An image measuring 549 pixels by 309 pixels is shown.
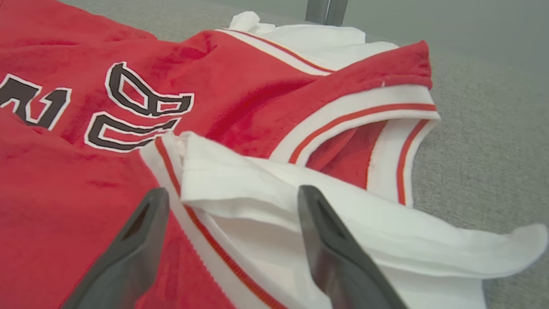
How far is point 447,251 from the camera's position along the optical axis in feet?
0.438

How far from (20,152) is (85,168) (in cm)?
3.9

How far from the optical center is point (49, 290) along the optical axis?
0.113m

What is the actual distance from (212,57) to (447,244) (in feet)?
0.551

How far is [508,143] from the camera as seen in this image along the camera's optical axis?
0.217 m

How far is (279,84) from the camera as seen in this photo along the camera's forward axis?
20.3cm

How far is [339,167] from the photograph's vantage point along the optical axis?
0.177 meters

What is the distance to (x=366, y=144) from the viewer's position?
0.631 ft

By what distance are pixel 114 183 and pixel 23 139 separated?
6.2 centimetres

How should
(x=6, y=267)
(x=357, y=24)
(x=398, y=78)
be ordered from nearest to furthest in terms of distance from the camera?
(x=6, y=267), (x=398, y=78), (x=357, y=24)

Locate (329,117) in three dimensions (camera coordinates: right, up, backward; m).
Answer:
(0.028, 0.019, -0.176)

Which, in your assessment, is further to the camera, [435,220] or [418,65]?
[418,65]

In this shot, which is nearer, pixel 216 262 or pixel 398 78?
pixel 216 262

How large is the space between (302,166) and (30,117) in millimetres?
160

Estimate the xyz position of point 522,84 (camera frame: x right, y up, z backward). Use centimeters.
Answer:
(19.4, 5.4, -28.9)

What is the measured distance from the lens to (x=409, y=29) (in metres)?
0.636

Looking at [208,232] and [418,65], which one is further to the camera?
[418,65]

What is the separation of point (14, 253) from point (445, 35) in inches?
27.11

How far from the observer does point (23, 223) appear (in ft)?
0.421

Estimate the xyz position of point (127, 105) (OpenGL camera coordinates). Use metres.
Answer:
(-0.090, 0.031, -0.191)

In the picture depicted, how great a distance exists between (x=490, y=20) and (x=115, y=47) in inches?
23.80

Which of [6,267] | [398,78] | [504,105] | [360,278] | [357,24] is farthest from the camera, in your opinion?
[357,24]

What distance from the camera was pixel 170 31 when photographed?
296 mm
